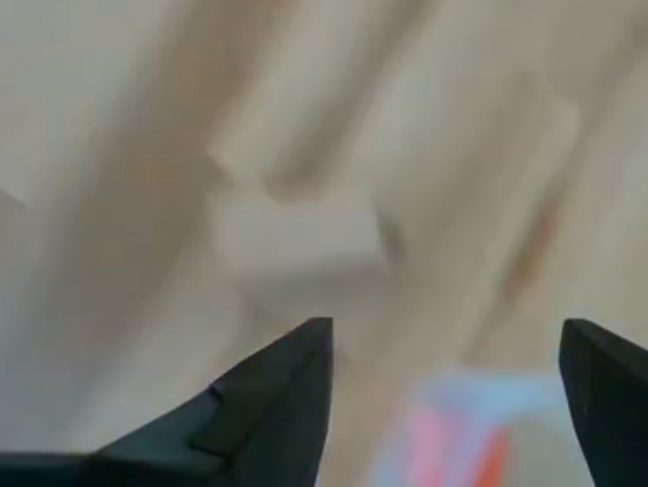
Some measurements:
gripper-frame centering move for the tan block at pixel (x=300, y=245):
left by 2.1 in; down by 0.8 in
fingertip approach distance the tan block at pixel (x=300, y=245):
4.7 in
